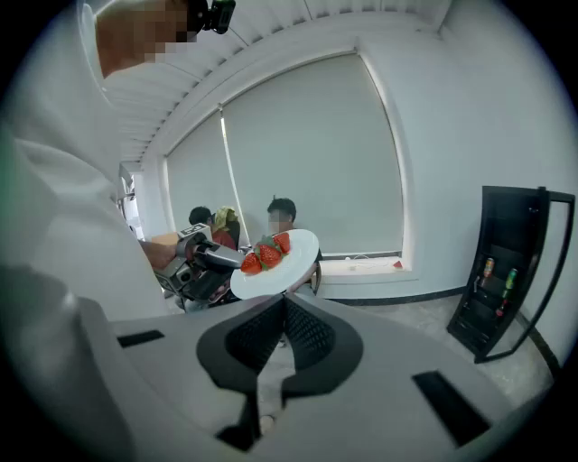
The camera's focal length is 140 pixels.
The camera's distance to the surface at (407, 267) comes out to 94.2 cm.
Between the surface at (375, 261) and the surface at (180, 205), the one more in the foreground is the surface at (375, 261).
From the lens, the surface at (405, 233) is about 96.8 cm away.
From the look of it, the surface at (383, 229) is 107.0 cm from the camera.
